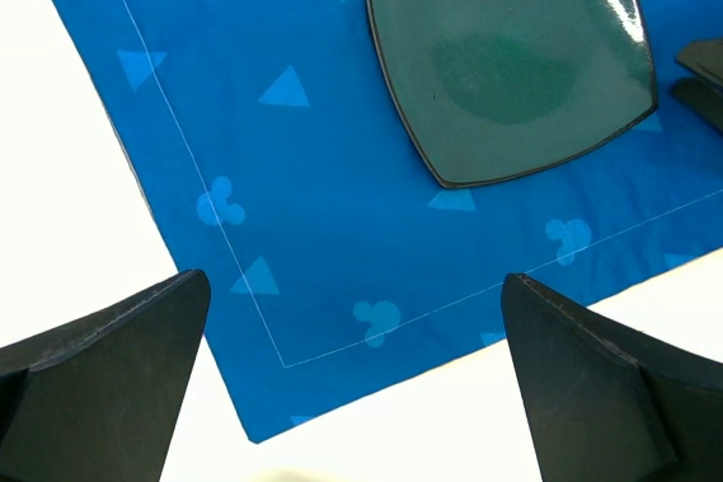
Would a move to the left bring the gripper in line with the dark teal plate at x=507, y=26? No.
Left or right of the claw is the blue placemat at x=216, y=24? Left.
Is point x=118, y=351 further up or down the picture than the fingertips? Down.
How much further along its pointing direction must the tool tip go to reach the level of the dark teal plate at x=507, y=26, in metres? 0.243 metres.
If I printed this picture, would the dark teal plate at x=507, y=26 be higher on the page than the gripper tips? Yes.
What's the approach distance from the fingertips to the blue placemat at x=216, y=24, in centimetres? 23.9 centimetres.
